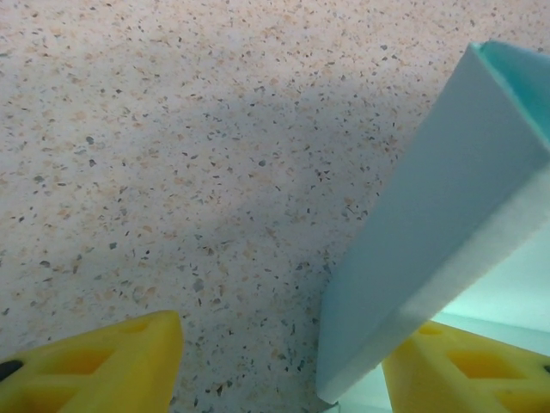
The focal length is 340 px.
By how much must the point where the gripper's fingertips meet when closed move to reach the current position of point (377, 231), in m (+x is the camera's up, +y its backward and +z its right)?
(0.027, -0.001, 0.027)

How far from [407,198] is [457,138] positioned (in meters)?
0.02

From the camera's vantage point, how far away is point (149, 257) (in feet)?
0.45

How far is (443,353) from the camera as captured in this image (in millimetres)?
68

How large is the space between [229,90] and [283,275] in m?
0.10

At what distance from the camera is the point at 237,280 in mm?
139

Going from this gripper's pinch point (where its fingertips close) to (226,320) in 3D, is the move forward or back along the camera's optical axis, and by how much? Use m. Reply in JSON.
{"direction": "forward", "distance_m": 0.039}

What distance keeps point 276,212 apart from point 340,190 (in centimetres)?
3.4

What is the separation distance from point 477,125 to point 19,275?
158 mm

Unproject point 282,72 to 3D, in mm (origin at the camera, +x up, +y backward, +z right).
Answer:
(73, -182, 4)

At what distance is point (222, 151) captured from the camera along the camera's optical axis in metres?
0.16

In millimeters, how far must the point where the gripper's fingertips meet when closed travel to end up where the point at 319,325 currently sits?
48

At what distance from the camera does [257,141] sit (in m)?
0.16

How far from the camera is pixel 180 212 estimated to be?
14.6 centimetres

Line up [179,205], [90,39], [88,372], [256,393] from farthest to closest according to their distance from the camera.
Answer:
[90,39], [179,205], [256,393], [88,372]

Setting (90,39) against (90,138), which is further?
(90,39)

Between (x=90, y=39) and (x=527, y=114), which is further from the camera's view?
(x=90, y=39)

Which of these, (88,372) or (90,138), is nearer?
(88,372)

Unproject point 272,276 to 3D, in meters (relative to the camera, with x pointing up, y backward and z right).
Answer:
(-0.030, -0.141, -0.001)

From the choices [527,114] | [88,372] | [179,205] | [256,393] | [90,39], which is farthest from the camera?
[90,39]

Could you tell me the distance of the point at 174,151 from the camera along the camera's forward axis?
0.513 feet

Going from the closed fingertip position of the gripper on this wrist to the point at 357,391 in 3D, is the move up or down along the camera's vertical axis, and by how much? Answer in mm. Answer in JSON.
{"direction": "down", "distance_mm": 37}

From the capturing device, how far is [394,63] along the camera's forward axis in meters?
0.20

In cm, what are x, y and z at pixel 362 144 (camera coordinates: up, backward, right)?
(3.1, -17.1, 4.5)

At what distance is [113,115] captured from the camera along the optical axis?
15.9 cm

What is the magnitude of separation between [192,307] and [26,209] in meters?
0.08

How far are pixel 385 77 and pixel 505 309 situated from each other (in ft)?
0.43
